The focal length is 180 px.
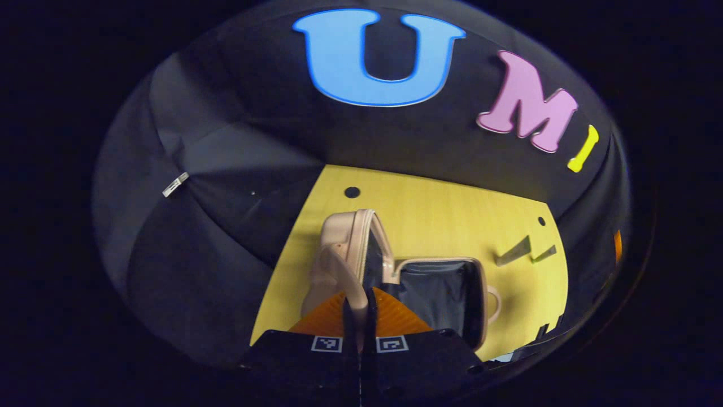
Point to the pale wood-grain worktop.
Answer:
(452, 215)

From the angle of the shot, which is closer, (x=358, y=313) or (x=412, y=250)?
(x=358, y=313)

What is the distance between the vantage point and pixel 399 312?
9.9 centimetres

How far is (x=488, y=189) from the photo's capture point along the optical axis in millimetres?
577

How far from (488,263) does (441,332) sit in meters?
0.516

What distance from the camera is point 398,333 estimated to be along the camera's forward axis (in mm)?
74

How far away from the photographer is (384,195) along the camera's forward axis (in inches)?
23.20

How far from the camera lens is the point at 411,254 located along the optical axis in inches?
18.22

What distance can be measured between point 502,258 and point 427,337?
1.733ft

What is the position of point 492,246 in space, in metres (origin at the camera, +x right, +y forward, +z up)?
(0.425, 0.460, -0.146)

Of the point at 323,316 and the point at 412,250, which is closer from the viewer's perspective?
the point at 323,316

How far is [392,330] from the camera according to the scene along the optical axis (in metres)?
0.078

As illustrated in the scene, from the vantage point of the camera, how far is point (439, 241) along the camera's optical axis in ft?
1.575

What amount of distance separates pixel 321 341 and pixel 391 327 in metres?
0.041

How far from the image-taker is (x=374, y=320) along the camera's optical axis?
90 mm

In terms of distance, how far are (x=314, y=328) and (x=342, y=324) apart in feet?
0.056

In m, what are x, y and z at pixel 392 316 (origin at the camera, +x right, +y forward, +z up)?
(0.020, 0.095, -0.080)
